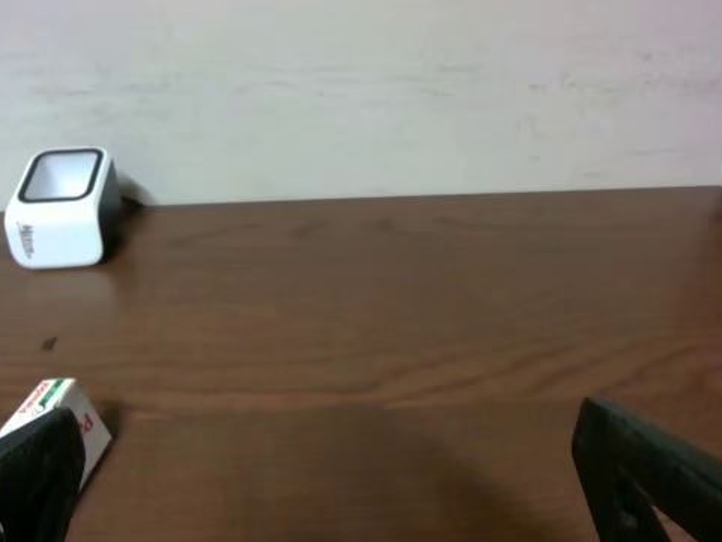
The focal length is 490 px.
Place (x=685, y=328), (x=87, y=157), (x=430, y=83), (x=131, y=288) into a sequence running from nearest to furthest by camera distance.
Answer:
(x=685, y=328)
(x=131, y=288)
(x=87, y=157)
(x=430, y=83)

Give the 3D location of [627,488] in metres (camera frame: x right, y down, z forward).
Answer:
(0.044, 0.036, 0.085)

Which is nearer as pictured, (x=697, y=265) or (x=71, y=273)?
(x=71, y=273)

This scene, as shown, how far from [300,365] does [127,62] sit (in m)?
0.40

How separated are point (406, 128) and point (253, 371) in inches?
14.37

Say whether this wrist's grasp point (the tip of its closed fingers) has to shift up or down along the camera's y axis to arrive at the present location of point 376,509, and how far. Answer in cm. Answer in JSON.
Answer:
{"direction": "down", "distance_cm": 9.1}

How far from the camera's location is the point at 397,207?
1.967ft

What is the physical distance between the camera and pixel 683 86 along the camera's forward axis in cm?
60.1

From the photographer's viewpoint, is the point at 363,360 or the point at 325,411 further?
the point at 363,360

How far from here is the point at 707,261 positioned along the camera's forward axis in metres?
0.50

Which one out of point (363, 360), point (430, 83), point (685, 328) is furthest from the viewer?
point (430, 83)

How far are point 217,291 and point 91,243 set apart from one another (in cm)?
14.0

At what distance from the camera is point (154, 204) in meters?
0.60

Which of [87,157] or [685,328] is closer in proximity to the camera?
[685,328]

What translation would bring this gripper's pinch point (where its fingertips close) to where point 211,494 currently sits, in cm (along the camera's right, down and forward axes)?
(-7.4, 8.8, 16.6)

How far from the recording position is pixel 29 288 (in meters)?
0.43

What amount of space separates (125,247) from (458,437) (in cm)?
39.0

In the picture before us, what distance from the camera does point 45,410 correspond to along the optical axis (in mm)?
239

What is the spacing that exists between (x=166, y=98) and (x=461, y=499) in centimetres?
49.9

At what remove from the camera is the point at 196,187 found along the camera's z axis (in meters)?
0.59

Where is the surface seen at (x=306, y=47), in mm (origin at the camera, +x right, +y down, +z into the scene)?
(-61, -244, 527)

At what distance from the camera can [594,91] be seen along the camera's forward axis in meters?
0.59

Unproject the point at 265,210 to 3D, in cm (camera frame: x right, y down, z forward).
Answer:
(-11.7, -7.4, 58.6)

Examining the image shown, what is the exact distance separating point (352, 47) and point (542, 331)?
357 mm

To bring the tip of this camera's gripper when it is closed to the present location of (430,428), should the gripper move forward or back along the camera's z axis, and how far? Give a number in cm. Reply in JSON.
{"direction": "forward", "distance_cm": 21.3}

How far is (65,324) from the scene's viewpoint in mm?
386

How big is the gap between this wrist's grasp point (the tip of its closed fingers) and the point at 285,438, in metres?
0.21
